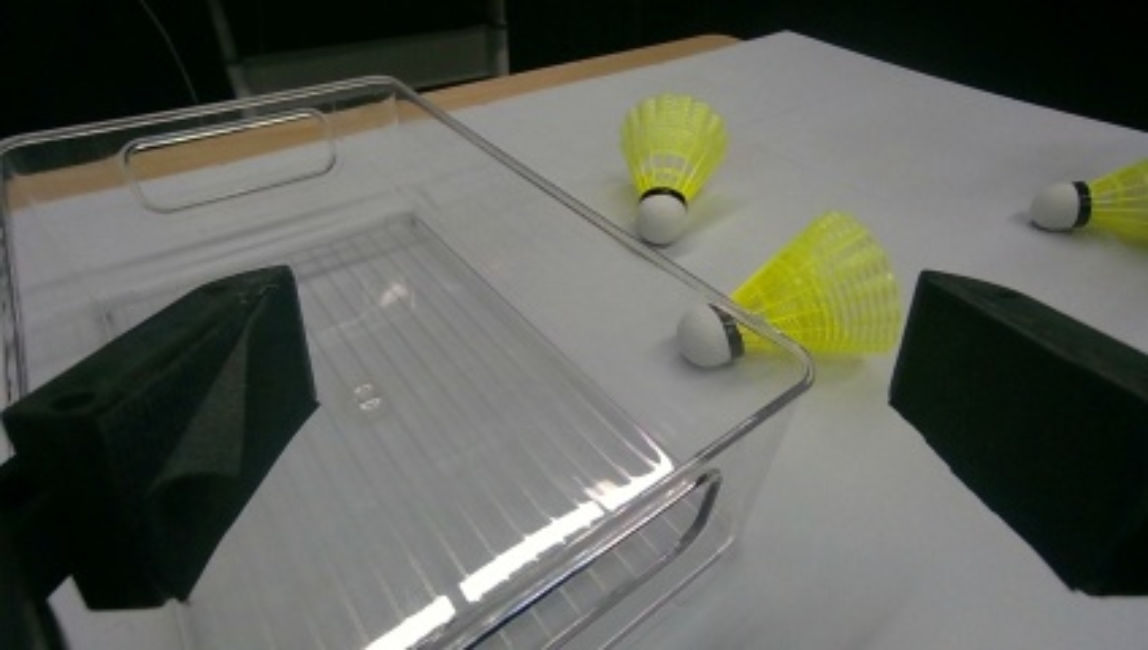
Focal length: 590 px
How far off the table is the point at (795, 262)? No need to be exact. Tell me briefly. It's 4 cm up.
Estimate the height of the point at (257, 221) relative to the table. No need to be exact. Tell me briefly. It's 2 cm up.
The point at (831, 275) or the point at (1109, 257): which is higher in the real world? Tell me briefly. It's the point at (831, 275).
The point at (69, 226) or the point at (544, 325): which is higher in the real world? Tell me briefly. The point at (69, 226) is higher.
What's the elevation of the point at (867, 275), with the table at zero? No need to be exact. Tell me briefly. It's 5 cm up.
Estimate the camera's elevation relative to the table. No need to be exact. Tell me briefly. It's 17 cm up.
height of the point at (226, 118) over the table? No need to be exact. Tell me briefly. Its height is 7 cm.
